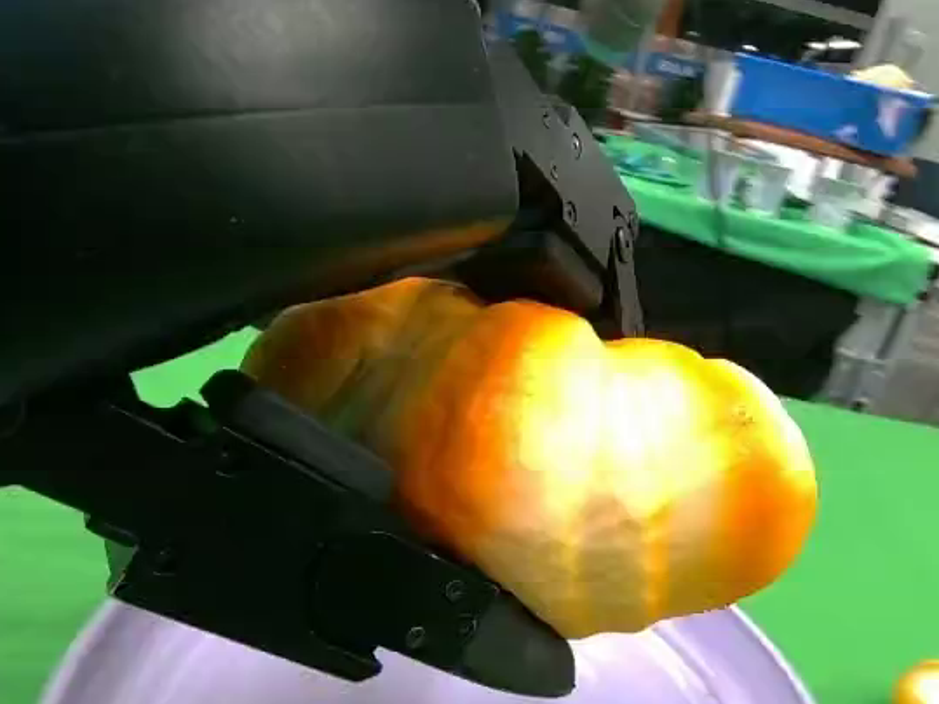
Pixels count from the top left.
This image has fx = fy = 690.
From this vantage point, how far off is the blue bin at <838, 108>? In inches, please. That's 32.4 in.
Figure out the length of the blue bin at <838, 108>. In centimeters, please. 23.2 cm or so.
